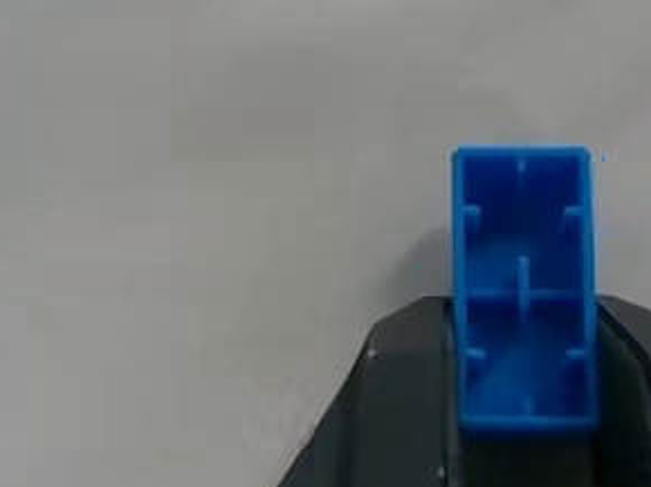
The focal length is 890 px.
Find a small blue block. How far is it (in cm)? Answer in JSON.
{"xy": [526, 290], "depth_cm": 9.5}
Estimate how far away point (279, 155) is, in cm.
11.7
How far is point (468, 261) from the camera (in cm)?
9.9
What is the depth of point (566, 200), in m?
0.101
